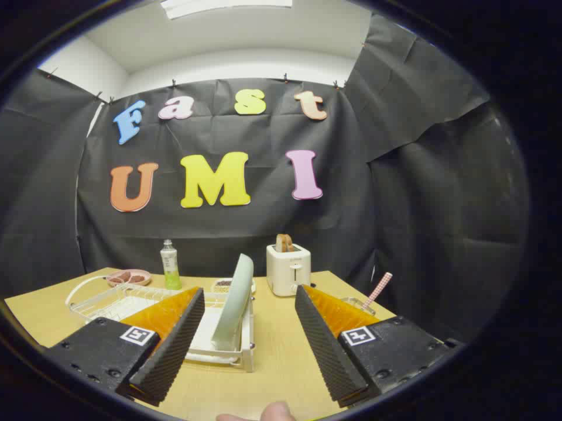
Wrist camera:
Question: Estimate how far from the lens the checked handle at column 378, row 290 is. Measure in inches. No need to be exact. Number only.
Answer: 11

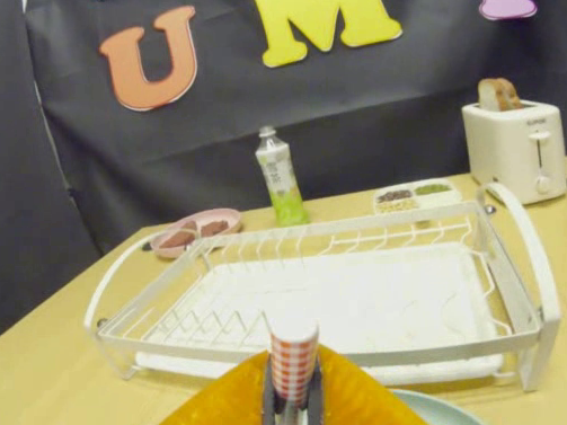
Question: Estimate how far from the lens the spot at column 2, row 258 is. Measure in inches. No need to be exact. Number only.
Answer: 30

